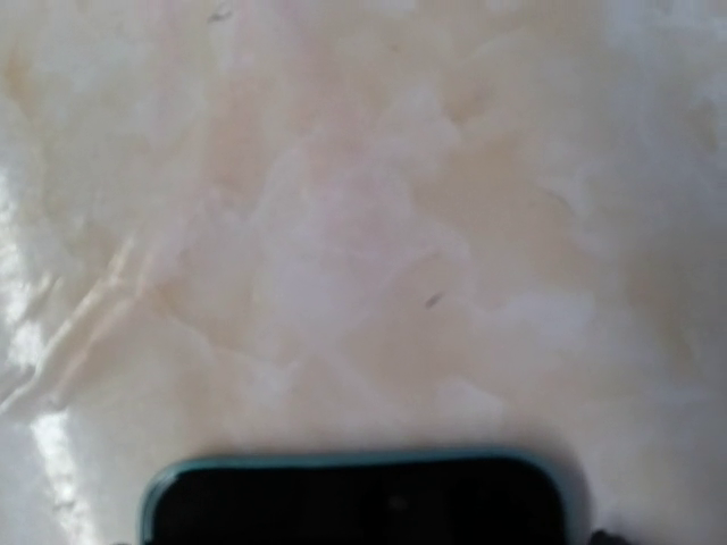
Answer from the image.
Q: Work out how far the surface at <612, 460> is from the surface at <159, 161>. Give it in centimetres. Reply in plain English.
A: The segment joining the surface at <612, 460> and the surface at <159, 161> has a length of 10.3 cm.
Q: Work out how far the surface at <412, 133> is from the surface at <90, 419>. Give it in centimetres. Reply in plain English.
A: The segment joining the surface at <412, 133> and the surface at <90, 419> has a length of 8.2 cm.
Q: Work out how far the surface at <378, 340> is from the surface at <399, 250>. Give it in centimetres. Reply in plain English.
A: The segment joining the surface at <378, 340> and the surface at <399, 250> has a length of 1.7 cm.
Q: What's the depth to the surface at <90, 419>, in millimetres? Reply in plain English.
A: Along the camera's viewing axis, the surface at <90, 419> is 100 mm out.
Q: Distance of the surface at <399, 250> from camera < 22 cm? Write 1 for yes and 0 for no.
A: 1
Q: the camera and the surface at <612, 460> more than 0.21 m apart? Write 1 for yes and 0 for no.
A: 0
